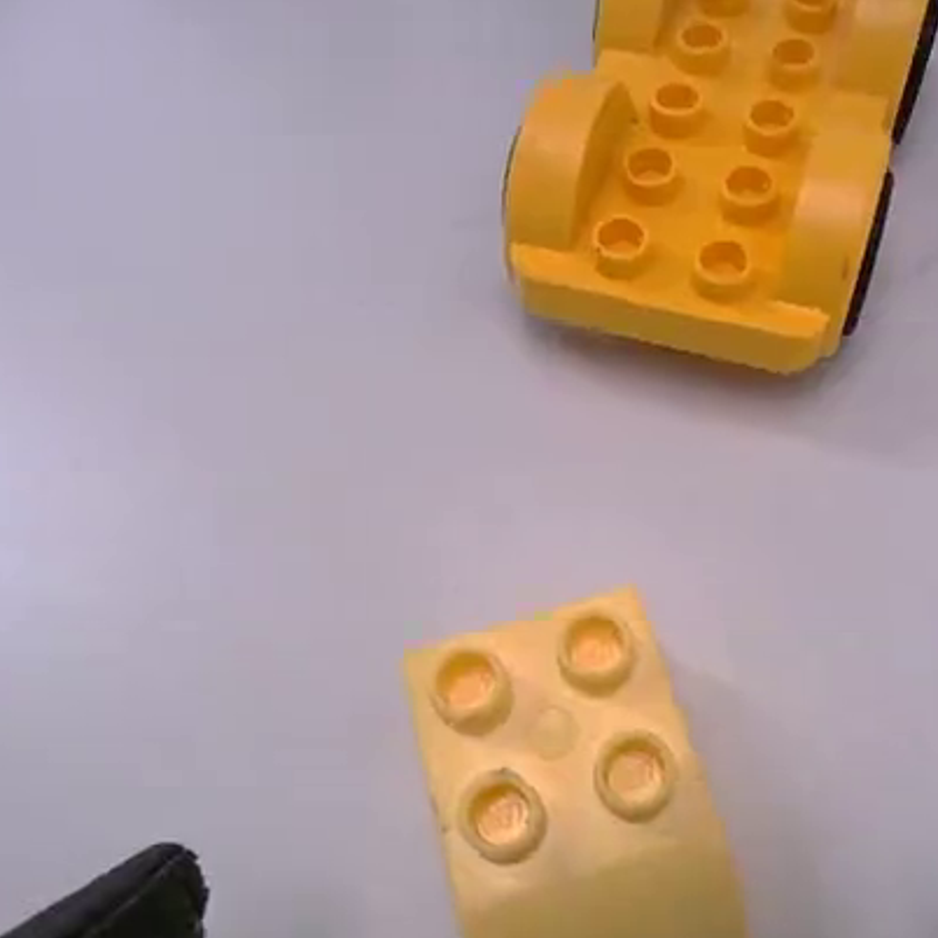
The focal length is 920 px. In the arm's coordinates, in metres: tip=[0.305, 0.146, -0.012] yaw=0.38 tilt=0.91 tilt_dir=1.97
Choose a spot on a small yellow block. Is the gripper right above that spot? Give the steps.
Small yellow block: pixel (582, 836)
Where the gripper would land: (601, 901)
Gap right in the picture ≈ -0.002 m
Gap up in the picture ≈ 0.007 m
Picture right, in the arm's axes = (cos(yaw), sin(yaw)) = (cos(0.38), sin(0.38)) = (0.929, 0.371)
Picture up, in the arm's axes = (-sin(yaw), cos(yaw)) = (-0.371, 0.929)
Move = gap right × picture right + gap up × picture up = -0.002 × (0.929, 0.371) + 0.007 × (-0.371, 0.929) = (-0.004, 0.006) m
Target = tip + move = (0.305, 0.146) + (-0.004, 0.006) = (0.301, 0.152) m
Length of the move = √((-0.004)² + 0.006²) = 0.007 m
Lined up (within 0.02 m)? 0.007 < 0.02, so yes
